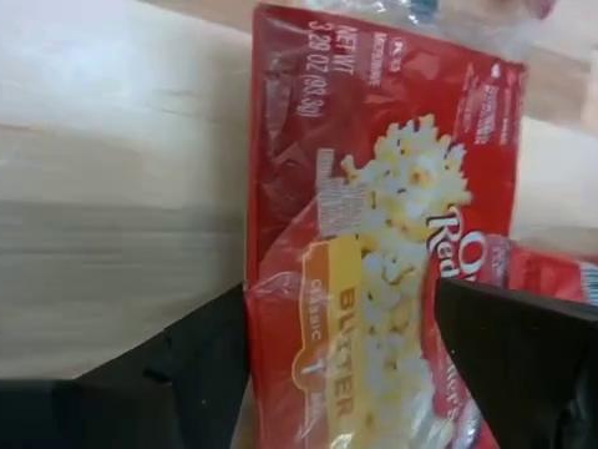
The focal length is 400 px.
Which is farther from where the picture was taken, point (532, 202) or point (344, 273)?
point (532, 202)

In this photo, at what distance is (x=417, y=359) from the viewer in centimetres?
11.0

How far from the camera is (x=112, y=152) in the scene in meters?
0.084

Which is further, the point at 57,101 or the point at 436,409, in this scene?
the point at 436,409

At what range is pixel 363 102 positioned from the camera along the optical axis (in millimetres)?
93

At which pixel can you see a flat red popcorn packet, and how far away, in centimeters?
[383,237], 10.0 centimeters

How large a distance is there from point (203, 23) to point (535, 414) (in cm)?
9.9

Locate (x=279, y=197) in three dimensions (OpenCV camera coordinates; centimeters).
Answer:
(-0.4, -0.6, 8.8)

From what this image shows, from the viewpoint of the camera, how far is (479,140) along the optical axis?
0.360 feet

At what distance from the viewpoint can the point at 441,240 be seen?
0.356 feet

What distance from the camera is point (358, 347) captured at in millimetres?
101

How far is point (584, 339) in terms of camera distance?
0.199 ft

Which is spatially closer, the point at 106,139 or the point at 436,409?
the point at 106,139

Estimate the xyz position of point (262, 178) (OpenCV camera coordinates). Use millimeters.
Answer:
(-8, -10, 86)

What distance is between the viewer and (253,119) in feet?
0.278

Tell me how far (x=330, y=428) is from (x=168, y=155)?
7.6 cm

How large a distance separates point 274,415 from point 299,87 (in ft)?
0.243

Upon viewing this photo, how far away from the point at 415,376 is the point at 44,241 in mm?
96
